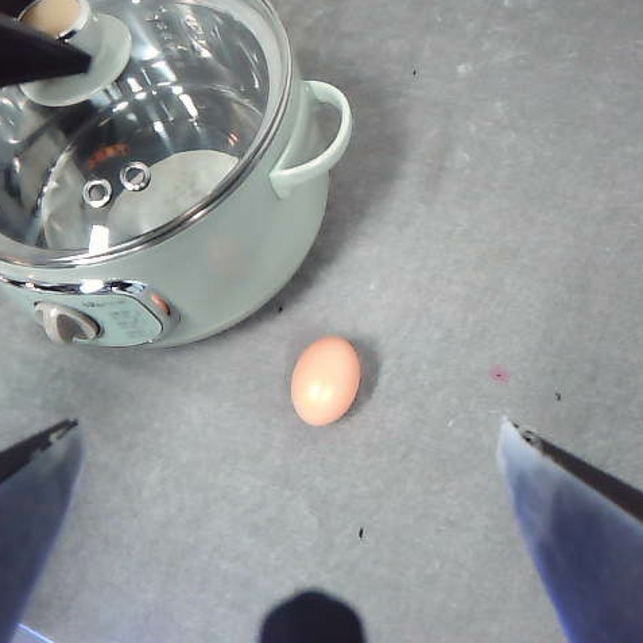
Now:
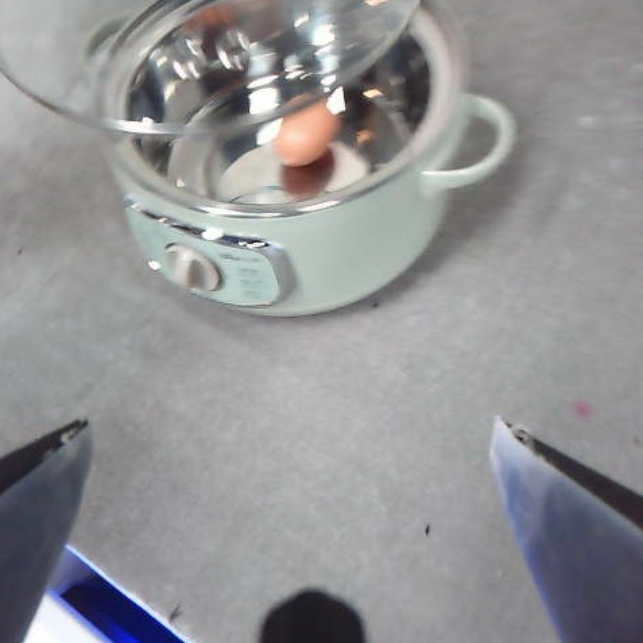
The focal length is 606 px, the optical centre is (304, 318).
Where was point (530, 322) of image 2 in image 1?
[435, 294]
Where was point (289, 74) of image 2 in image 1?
[138, 94]
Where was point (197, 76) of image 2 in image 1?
[44, 118]
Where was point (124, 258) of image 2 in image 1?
[26, 315]
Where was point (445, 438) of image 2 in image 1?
[366, 433]
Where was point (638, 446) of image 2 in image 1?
[559, 401]
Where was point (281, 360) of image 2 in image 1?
[194, 388]
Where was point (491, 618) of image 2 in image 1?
[435, 610]
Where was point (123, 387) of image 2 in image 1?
hidden
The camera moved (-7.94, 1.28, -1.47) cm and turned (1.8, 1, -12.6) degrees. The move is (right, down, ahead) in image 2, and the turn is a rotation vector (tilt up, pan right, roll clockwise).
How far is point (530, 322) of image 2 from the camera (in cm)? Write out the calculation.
Same point in image 1: (435, 294)
Lens distortion: small
Corrected for the turn = (435, 294) rotated by (-1.8, -1, 12.6) degrees = (424, 341)
Shift in x = 424 − 530 = -106 px
Pixels from centre = 424 − 304 = 120 px
Depth = (focal length × move right − pixels from centre × move ahead) ÷ shift = (606 × (-7.94) − 120 × (-1.47)) ÷ (-106) = (-4811.64 − (-176.4)) ÷ (-106) = -4635.24 ÷ (-106) = 43.7 cm
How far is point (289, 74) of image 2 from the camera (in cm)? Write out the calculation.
Same point in image 1: (138, 94)
Lens distortion: small
Corrected for the turn = (138, 94) rotated by (-1.8, -1, 12.6) degrees = (179, 83)
Shift in x = 179 − 289 = -110 px
Pixels from centre = 179 − 304 = -125 px
Depth = (focal length × move right − pixels from centre × move ahead) ÷ shift = (606 × (-7.94) − (-125) × (-1.47)) ÷ (-110) = (-4811.64 − 183.75) ÷ (-110) = -4995.39 ÷ (-110) = 45.4 cm
